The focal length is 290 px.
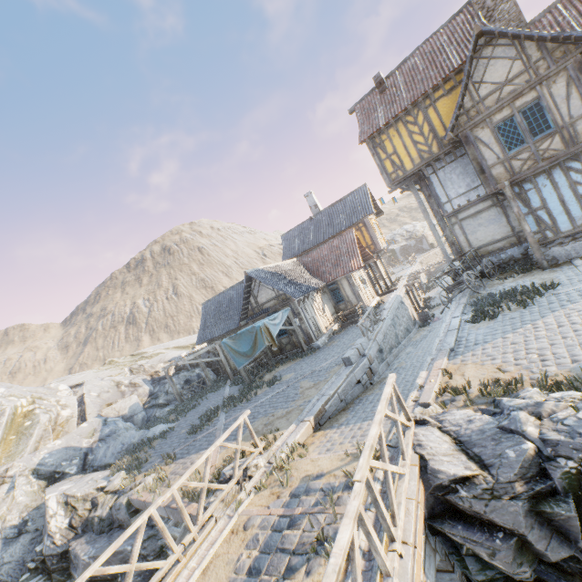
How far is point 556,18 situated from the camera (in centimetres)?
1212

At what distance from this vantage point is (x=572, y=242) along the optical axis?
12.0 metres

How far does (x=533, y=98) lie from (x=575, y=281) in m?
7.35

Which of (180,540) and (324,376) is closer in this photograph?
(180,540)

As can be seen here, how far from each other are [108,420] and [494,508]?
65.8 ft

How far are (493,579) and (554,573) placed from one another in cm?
95

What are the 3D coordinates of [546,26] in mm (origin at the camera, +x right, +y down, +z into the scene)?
(10804, -11144, 12319)

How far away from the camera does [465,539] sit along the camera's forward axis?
4639mm

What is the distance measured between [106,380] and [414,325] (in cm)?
2539

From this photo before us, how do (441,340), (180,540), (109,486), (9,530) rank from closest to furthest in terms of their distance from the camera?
(180,540), (441,340), (109,486), (9,530)

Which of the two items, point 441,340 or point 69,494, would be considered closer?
point 441,340

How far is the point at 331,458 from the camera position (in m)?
6.51

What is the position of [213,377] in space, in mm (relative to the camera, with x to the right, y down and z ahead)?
(-6638, 7439, 25173)

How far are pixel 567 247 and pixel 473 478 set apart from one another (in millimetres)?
12328

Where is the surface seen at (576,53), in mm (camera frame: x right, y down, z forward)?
(10120, -8431, 10358)

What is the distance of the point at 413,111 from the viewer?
15289mm

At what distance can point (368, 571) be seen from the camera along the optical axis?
377 centimetres

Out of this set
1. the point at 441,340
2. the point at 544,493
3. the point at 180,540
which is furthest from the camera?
the point at 441,340

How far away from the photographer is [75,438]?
53.7 ft

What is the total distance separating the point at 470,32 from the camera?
13.8m

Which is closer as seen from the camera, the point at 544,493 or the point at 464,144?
the point at 544,493

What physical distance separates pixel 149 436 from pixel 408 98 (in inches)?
891

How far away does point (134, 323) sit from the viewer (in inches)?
3116
